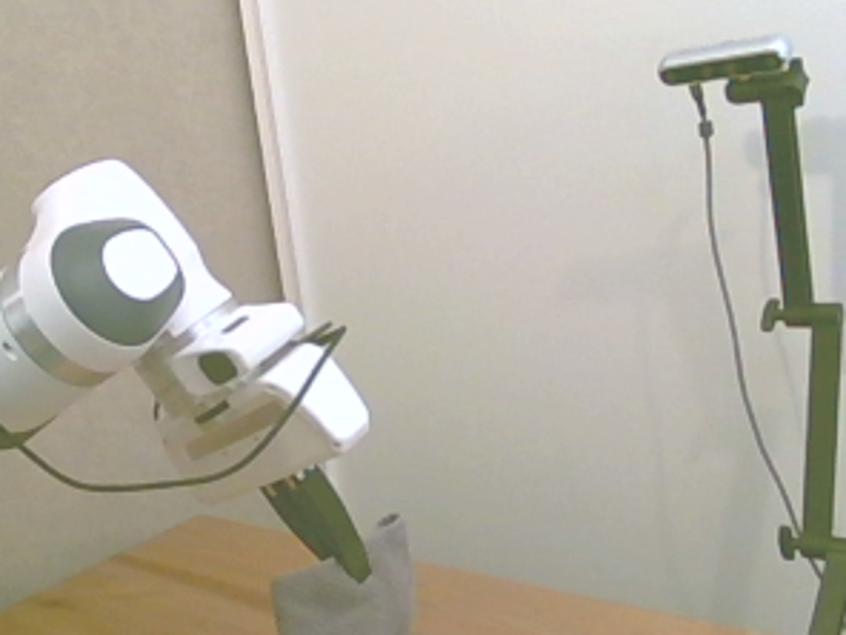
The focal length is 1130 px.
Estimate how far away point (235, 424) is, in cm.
80.5
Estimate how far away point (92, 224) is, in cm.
69.4
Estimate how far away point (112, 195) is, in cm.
74.6
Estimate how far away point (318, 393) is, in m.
0.738
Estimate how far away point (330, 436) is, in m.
0.740
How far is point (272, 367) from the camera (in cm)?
73.7
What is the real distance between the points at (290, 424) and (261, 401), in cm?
2.7
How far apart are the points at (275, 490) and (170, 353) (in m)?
0.135
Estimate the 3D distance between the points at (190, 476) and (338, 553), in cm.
13.8
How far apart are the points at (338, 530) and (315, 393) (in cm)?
13.2
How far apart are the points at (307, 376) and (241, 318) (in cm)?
7.1
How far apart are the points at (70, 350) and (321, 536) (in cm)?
24.4
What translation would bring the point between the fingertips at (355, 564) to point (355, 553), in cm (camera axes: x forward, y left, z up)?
-0.9, 0.0, 1.0
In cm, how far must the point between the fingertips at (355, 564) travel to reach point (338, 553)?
2.3
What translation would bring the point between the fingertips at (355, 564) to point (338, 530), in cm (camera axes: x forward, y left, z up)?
-1.8, 1.2, 2.8
